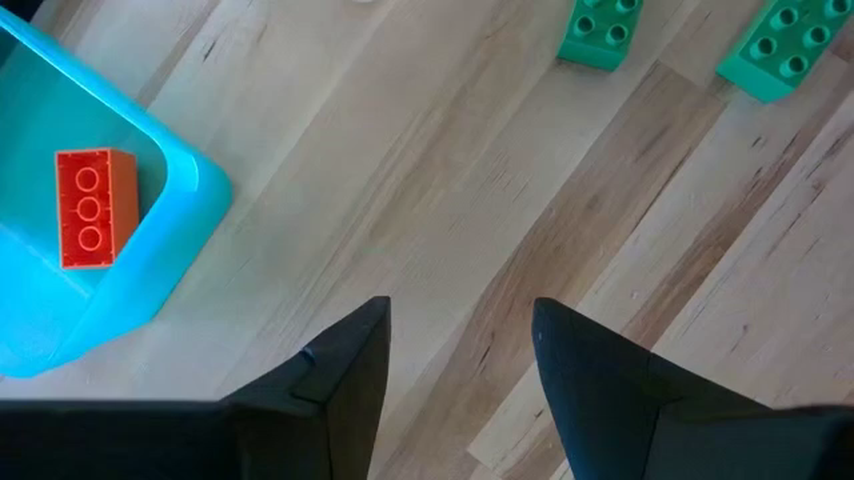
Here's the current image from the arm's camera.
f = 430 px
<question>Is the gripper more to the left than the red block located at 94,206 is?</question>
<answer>no</answer>
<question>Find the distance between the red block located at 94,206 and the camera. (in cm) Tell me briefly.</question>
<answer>Looks like 23.8 cm.</answer>
